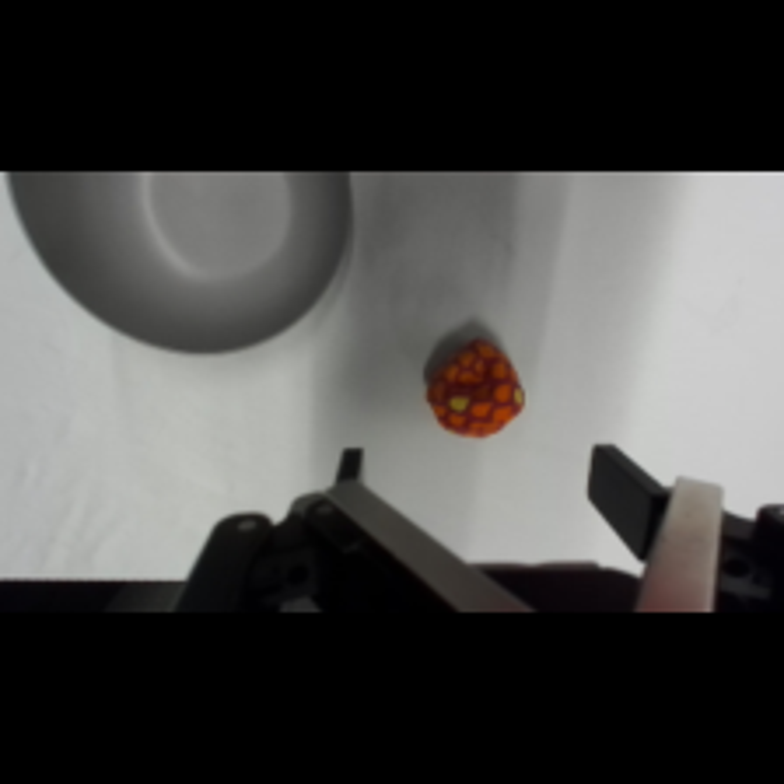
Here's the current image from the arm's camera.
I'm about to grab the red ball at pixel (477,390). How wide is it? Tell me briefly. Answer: Approximately 5.9 centimeters.
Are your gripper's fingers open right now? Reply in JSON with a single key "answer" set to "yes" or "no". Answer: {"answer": "yes"}
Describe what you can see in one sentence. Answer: A grey bowl and a small, roundish orange-and-dark-red object with yellow spots sit on a white surface, with the dark fingers of my gripper at the bottom of the view.
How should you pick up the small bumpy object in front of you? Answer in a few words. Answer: Grip its sides gently.
